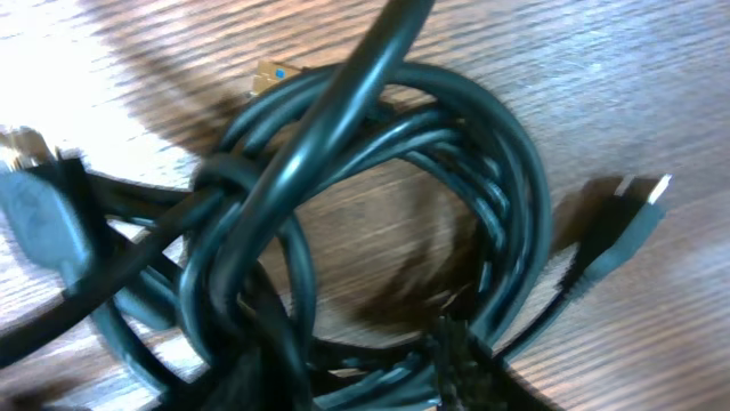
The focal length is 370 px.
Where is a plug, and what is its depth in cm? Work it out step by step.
Pixel: (630, 216)
Edges: (569, 299), (656, 179)
Size in the image = sqrt((656 - 569)^2 + (299 - 179)^2) = 148 px
Physical size ≈ 5.7 cm
Depth = focal length * physical size / size in the image = 370 * 5.7 / 148 = 14.2 cm
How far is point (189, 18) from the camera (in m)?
0.10
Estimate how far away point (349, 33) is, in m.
0.11
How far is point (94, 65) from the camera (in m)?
0.10
